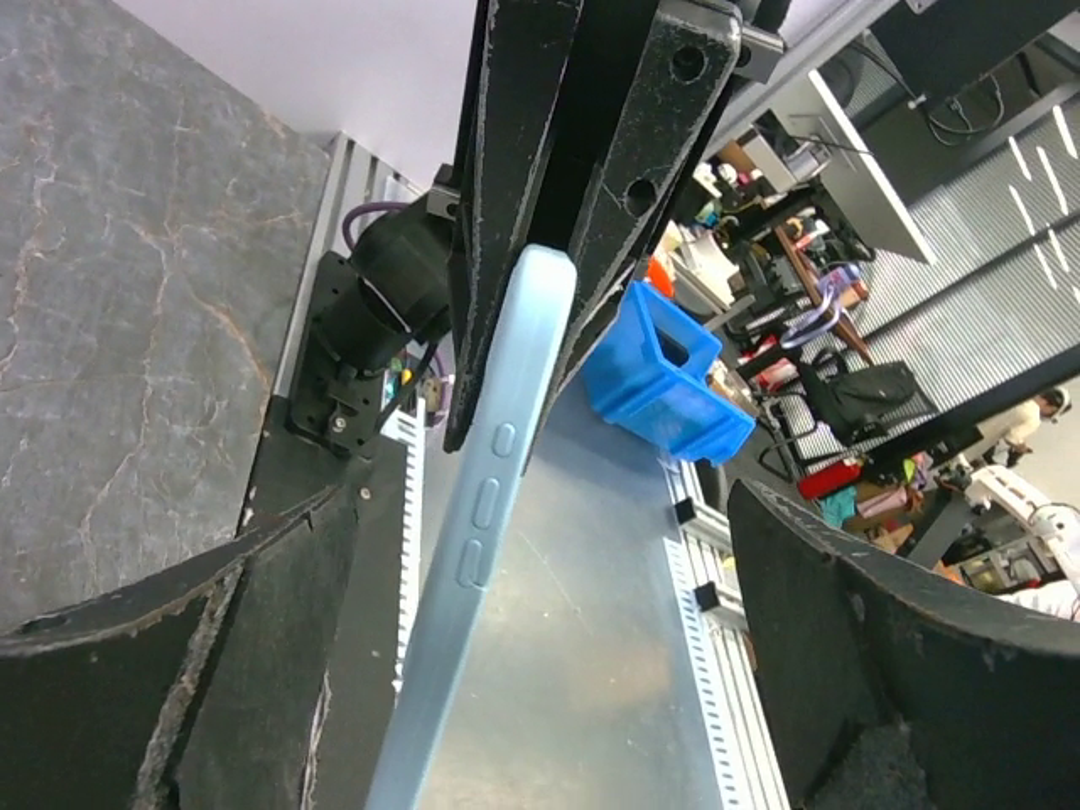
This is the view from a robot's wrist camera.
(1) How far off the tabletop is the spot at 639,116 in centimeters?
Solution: 33.1 centimetres
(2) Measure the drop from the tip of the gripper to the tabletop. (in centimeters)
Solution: 27.4 centimetres
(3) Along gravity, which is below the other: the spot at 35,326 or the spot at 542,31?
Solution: The spot at 35,326
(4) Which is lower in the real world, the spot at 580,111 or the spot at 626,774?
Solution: The spot at 626,774
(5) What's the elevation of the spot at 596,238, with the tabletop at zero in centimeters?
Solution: 30.5 centimetres
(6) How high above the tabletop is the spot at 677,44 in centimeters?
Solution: 34.7 centimetres
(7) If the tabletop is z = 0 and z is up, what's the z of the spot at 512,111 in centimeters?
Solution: 31.0 centimetres
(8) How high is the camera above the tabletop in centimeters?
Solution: 35.8 centimetres
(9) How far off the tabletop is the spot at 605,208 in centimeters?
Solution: 31.1 centimetres
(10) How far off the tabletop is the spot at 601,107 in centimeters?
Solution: 32.3 centimetres
